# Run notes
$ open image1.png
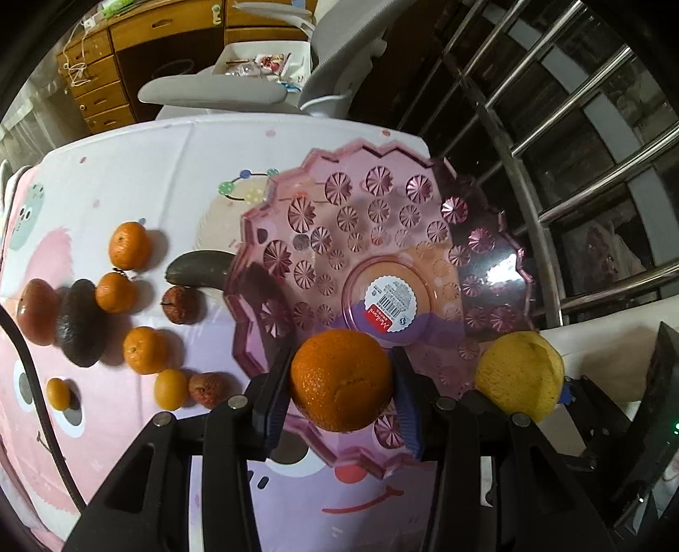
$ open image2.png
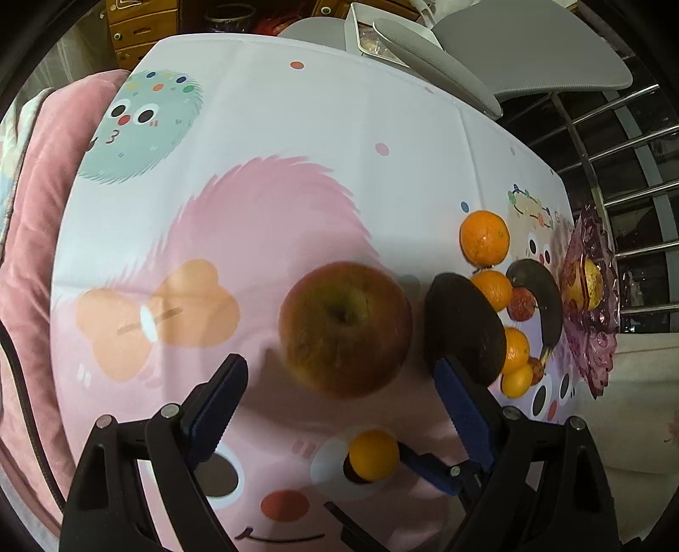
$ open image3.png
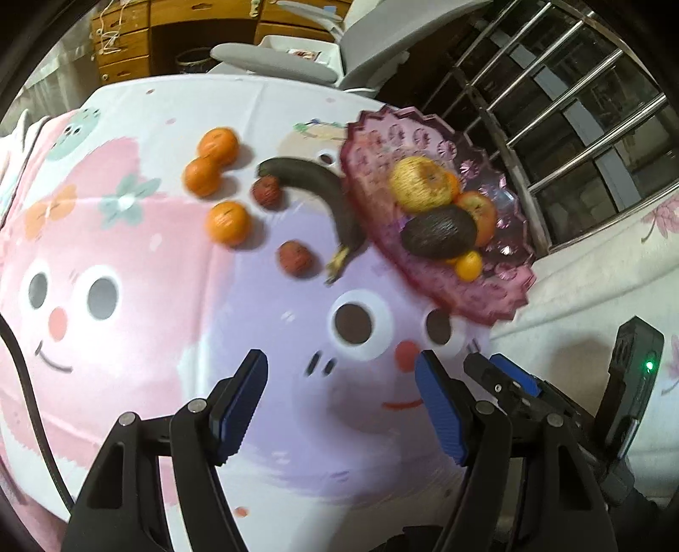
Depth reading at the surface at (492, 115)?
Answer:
40.0 cm or so.
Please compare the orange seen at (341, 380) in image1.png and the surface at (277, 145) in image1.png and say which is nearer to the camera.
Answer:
That's the orange seen at (341, 380) in image1.png.
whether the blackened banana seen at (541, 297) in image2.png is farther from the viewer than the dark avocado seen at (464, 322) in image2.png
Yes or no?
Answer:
yes
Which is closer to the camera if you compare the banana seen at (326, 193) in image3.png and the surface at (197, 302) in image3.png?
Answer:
The surface at (197, 302) in image3.png.
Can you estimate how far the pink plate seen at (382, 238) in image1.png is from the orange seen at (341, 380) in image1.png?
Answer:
I'd say 18.8 cm.
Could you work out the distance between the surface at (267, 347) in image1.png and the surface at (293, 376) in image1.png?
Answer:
6.6 cm or so.
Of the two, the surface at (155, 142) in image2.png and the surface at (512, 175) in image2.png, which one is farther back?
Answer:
It's the surface at (512, 175) in image2.png.
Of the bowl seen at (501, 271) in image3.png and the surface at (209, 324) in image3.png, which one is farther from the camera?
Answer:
The bowl seen at (501, 271) in image3.png, by depth.
